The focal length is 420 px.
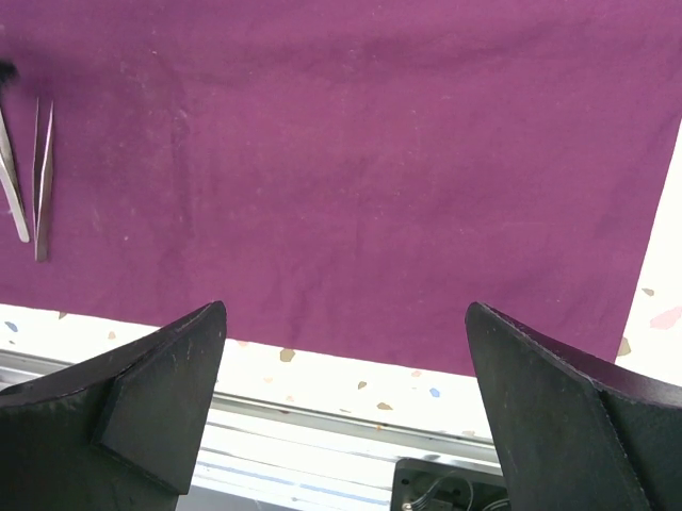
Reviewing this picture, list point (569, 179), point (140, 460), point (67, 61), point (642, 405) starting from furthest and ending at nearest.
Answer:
1. point (67, 61)
2. point (569, 179)
3. point (140, 460)
4. point (642, 405)

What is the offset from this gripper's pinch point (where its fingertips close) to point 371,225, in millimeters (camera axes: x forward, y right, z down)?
(138, 16, -43)

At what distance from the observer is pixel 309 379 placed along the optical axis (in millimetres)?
338

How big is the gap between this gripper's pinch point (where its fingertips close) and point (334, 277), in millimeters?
156

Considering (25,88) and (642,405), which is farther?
(25,88)

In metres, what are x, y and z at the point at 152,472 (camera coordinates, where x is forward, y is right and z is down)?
(0.094, -0.045, 0.048)

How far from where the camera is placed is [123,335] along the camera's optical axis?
365 mm

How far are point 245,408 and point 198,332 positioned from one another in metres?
0.264

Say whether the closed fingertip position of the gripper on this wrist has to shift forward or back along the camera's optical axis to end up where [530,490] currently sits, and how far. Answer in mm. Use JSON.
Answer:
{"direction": "back", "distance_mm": 51}

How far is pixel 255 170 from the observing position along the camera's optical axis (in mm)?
293

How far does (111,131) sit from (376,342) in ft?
0.825

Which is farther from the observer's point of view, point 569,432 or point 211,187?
point 211,187

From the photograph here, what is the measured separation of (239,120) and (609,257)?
25.7cm

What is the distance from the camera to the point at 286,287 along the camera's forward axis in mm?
316

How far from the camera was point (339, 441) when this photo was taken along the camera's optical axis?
34.8 centimetres

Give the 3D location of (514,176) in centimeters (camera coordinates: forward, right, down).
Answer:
(25.9, 10.2, -5.3)

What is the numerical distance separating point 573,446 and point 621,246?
22.4 centimetres

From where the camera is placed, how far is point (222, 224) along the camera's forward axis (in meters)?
0.311

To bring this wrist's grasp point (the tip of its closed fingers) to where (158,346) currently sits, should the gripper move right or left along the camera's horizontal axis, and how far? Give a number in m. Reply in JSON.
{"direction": "left", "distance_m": 0.044}

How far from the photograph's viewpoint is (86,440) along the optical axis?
2.78 inches

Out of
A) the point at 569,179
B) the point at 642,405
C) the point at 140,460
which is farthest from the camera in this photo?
the point at 569,179

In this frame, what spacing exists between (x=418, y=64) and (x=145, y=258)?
25.0 centimetres

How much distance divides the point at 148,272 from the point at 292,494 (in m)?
0.233

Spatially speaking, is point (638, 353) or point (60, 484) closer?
point (60, 484)

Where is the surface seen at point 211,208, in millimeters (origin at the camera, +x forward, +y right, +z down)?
(309, -102, -40)

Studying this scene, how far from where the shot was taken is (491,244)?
27.4 cm

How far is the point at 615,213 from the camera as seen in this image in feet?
0.831
